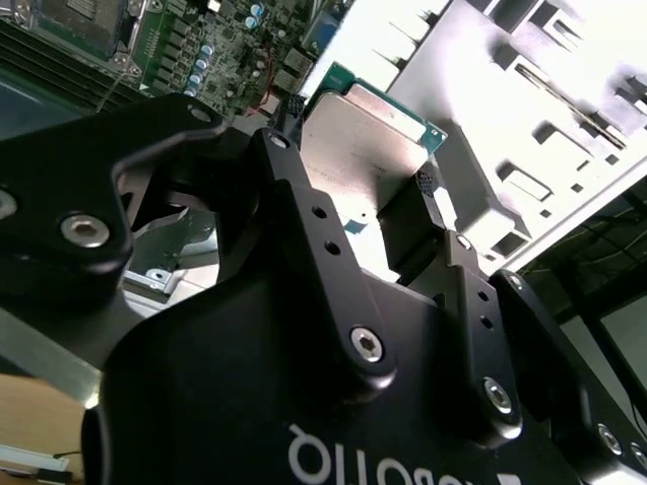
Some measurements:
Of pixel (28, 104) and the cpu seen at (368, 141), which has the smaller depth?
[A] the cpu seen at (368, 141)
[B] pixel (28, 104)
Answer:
[A]
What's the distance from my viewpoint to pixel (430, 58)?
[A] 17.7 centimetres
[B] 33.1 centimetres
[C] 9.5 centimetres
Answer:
[B]
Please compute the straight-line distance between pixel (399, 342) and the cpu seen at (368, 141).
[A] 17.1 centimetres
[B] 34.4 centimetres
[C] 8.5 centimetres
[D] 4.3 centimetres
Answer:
[C]
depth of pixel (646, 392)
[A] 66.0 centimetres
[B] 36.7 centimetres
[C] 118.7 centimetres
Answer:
[C]
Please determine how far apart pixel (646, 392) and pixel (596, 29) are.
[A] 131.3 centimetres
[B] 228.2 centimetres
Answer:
[A]
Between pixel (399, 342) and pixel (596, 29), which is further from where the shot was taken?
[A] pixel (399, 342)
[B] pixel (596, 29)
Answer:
[B]
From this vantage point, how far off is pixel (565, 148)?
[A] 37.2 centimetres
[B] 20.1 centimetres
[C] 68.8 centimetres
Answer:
[A]
